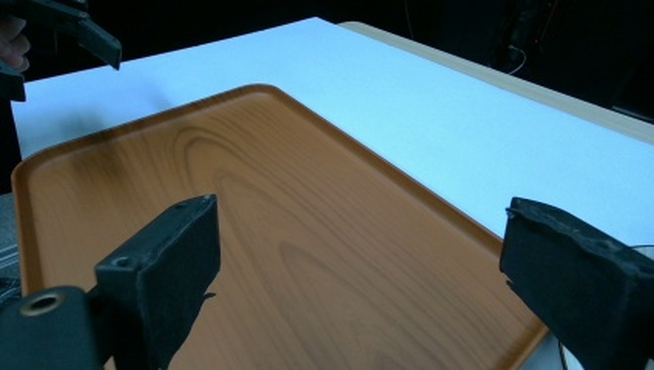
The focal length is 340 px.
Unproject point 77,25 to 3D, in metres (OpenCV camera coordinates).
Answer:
(-0.209, -0.136, 0.281)

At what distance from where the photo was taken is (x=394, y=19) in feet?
4.372

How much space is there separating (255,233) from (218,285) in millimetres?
47

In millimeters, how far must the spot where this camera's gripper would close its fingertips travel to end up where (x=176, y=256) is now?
59

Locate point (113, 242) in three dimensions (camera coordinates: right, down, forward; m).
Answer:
(-0.157, 0.042, 0.247)

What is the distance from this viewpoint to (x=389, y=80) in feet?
1.427

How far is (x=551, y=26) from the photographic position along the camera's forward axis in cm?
138.3

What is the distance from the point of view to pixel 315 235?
247 mm

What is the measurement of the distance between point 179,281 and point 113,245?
0.215m

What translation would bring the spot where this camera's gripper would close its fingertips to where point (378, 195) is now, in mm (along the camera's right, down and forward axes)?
(35, -1, 164)

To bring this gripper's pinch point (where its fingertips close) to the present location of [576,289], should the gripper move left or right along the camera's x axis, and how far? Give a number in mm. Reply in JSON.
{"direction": "right", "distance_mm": 44}

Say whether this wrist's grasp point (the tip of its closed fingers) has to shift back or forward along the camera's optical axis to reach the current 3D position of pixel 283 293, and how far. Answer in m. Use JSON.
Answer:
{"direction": "forward", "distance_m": 0.100}

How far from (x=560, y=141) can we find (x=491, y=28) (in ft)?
3.795

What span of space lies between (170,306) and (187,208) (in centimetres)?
2.4

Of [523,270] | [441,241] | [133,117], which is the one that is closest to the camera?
[523,270]

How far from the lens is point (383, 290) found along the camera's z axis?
0.696 ft

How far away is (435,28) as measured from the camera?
1.343 meters

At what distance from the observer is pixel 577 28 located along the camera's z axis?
1.275 metres

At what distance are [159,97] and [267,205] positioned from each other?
25.1 cm

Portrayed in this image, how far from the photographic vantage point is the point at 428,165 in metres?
0.306

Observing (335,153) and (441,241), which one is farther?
(335,153)

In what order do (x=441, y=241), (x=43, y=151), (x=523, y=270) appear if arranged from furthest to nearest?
(x=43, y=151) > (x=441, y=241) > (x=523, y=270)

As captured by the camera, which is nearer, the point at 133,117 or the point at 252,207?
the point at 252,207

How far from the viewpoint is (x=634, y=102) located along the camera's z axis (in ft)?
5.001

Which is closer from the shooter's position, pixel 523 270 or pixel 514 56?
pixel 523 270

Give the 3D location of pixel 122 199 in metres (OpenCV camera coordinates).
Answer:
(-0.171, 0.011, 0.281)

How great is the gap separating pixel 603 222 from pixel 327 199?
211mm
